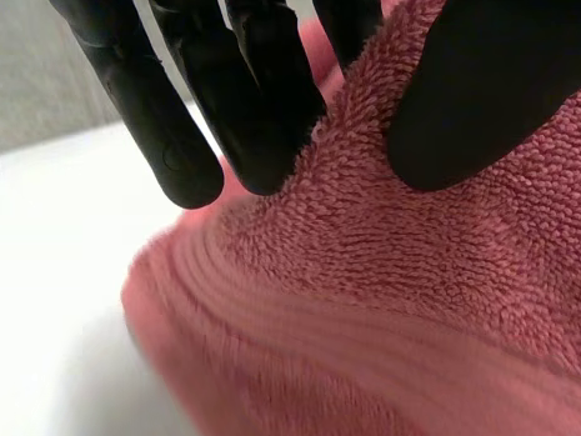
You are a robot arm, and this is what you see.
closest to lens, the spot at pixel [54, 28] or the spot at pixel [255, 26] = The spot at pixel [255, 26]
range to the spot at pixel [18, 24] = 59.1 cm
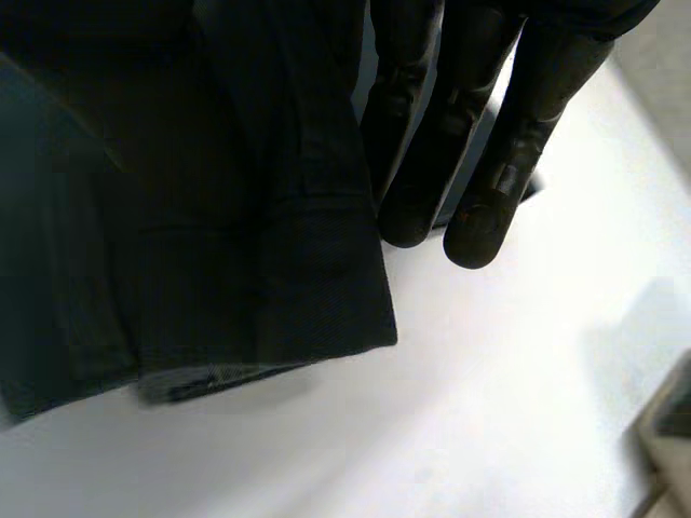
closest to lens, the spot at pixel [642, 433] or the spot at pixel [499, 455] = The spot at pixel [499, 455]
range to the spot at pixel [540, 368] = 25.3 cm
